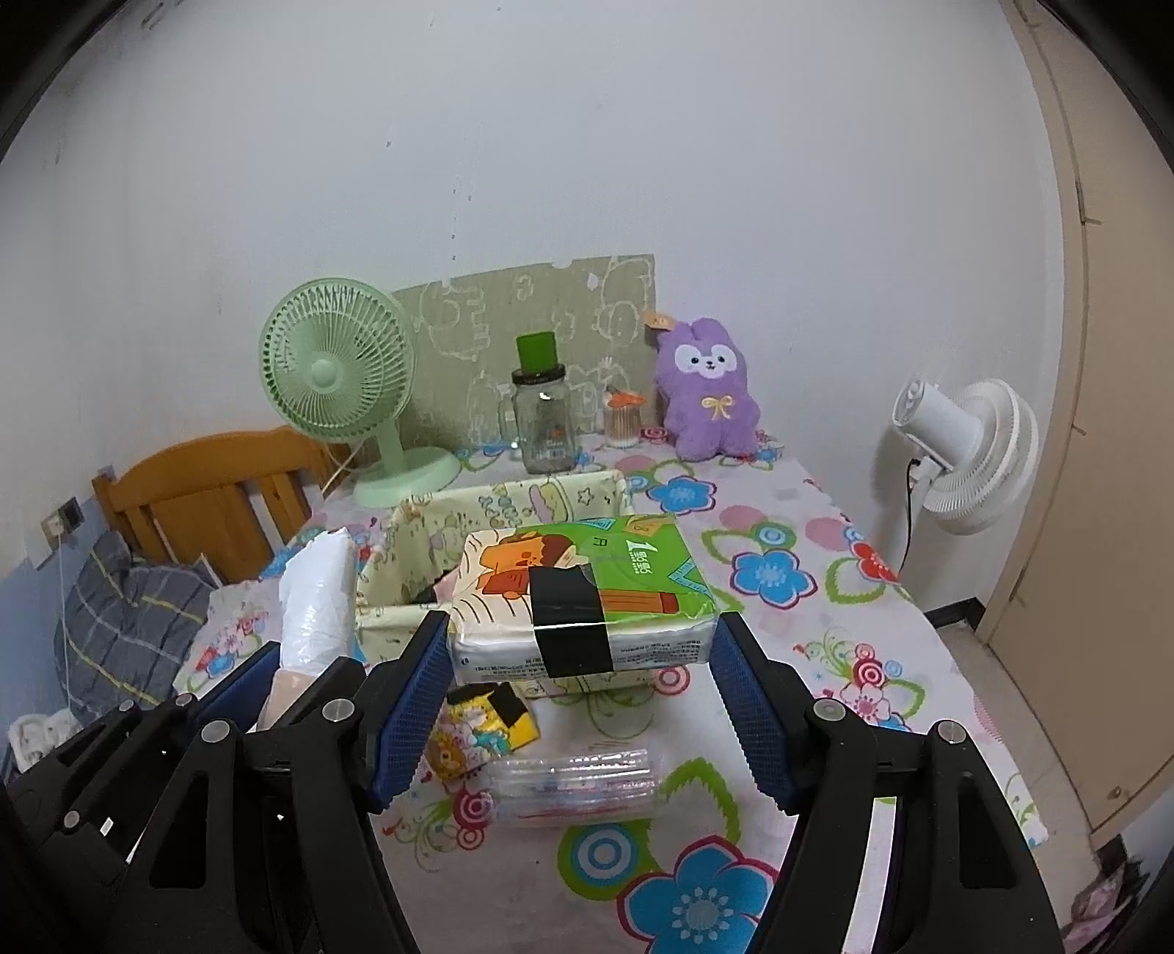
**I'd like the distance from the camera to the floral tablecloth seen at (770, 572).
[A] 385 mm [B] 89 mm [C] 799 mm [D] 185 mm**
A

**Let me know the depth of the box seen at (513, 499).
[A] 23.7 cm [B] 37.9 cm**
B

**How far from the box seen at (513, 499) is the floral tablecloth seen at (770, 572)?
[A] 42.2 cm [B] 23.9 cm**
B

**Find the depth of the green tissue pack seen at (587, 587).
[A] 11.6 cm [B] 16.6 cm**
A

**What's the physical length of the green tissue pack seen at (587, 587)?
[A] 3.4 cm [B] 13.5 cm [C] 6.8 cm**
C

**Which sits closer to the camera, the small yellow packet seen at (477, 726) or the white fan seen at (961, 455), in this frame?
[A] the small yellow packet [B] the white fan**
A

